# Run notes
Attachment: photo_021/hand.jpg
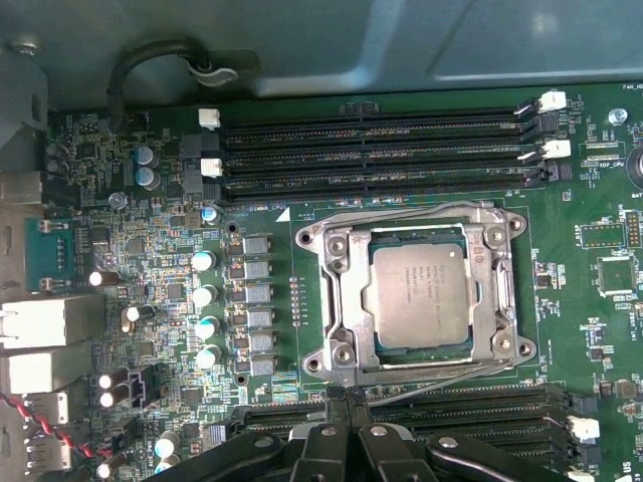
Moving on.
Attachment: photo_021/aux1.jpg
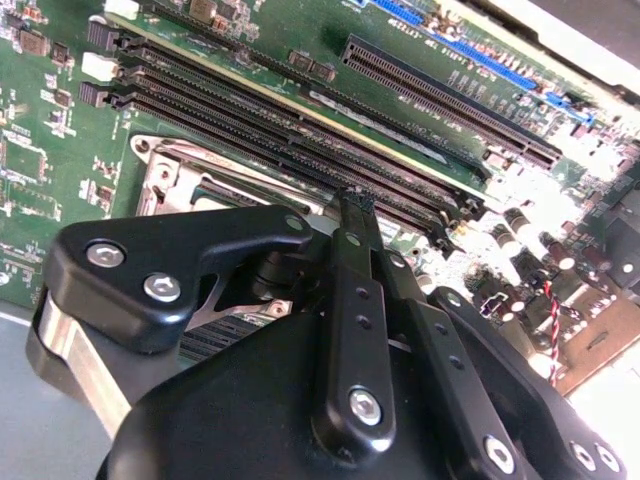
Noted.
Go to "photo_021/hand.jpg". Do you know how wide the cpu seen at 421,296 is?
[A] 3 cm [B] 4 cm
B
